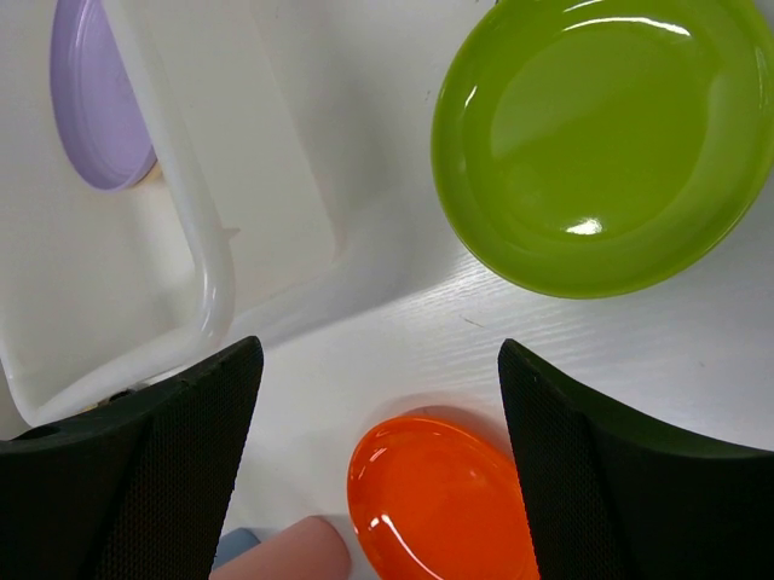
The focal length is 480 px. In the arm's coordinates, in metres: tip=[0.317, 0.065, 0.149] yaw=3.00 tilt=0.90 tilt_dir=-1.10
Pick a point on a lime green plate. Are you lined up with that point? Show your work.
Lime green plate: at (602, 127)
Spot straight below the gripper: (522, 292)
Gap right in the image ≈ 0.031 m
Gap up in the image ≈ 0.080 m
Image right, in the arm's axes = (cos(yaw), sin(yaw)) = (cos(3.00), sin(3.00)) = (-0.990, 0.141)
Image up, in the arm's axes = (-sin(yaw), cos(yaw)) = (-0.141, -0.990)
Move = gap right * image right + gap up * image up = 0.031 * (-0.990, 0.141) + 0.080 * (-0.141, -0.990) = (-0.042, -0.075) m
Goal = tip + move = (0.317, 0.065) + (-0.042, -0.075) = (0.275, -0.010) m
Length of the move = sqrt((-0.042)^2 + (-0.075)^2) = 0.086 m
Lined up (within 0.02 m)? 0.086 >= 0.02, so no
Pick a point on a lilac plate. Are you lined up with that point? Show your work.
Lilac plate: at (103, 133)
Spot straight below the gripper: (522, 292)
Gap right in the image ≈ -0.401 m
Gap up in the image ≈ 0.108 m
Image right, in the arm's axes = (cos(yaw), sin(yaw)) = (cos(3.00), sin(3.00)) = (-0.990, 0.141)
Image up, in the arm's axes = (-sin(yaw), cos(yaw)) = (-0.141, -0.990)
Move = gap right * image right + gap up * image up = -0.401 * (-0.990, 0.141) + 0.108 * (-0.141, -0.990) = (0.382, -0.163) m
Goal = tip + move = (0.317, 0.065) + (0.382, -0.163) = (0.699, -0.098) m
Length of the move = sqrt(0.382^2 + (-0.163)^2) = 0.415 m
Lined up (within 0.02 m)? 0.415 >= 0.02, so no
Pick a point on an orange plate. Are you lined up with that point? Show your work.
Orange plate: at (437, 504)
Spot straight below the gripper: (522, 292)
Gap right in the image ≈ -0.054 m
Gap up in the image ≈ -0.149 m
Image right, in the arm's axes = (cos(yaw), sin(yaw)) = (cos(3.00), sin(3.00)) = (-0.990, 0.141)
Image up, in the arm's axes = (-sin(yaw), cos(yaw)) = (-0.141, -0.990)
Move = gap right * image right + gap up * image up = -0.054 * (-0.990, 0.141) + (-0.149) * (-0.141, -0.990) = (0.074, 0.140) m
Goal = tip + move = (0.317, 0.065) + (0.074, 0.140) = (0.391, 0.205) m
Length of the move = sqrt(0.074^2 + 0.140^2) = 0.158 m
Lined up (within 0.02 m)? 0.158 >= 0.02, so no
